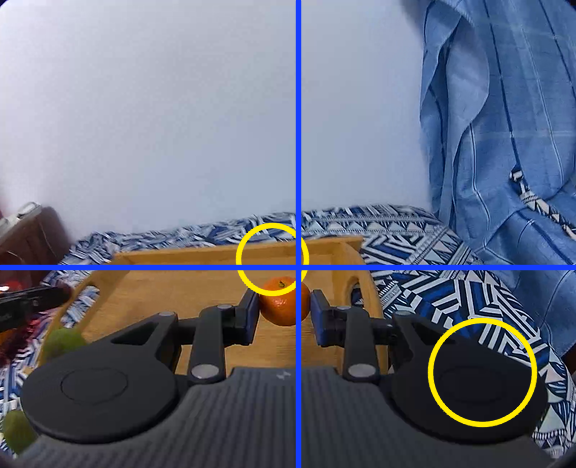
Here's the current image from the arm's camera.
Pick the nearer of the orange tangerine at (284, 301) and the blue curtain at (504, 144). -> orange tangerine
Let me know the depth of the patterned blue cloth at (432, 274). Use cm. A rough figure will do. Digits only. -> 29
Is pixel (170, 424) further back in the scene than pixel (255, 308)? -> No
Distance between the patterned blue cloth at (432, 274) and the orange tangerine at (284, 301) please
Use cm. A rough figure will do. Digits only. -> 24
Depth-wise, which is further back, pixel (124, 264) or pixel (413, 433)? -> pixel (124, 264)
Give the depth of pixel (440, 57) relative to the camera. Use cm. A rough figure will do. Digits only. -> 32
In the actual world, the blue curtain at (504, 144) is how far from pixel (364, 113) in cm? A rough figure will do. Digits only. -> 27
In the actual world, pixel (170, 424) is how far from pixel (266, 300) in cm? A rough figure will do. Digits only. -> 10
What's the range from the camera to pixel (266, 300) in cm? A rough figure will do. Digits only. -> 13
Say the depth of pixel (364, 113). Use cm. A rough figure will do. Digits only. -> 45
